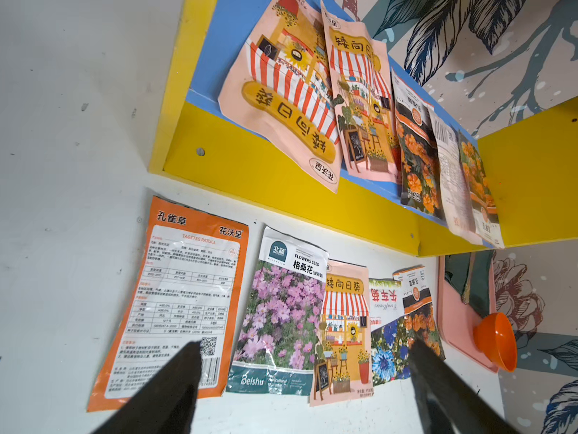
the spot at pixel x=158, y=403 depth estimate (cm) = 7
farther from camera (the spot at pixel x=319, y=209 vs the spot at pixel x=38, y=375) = spot at pixel x=319, y=209
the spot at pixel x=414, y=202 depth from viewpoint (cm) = 26
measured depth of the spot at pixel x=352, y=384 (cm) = 34
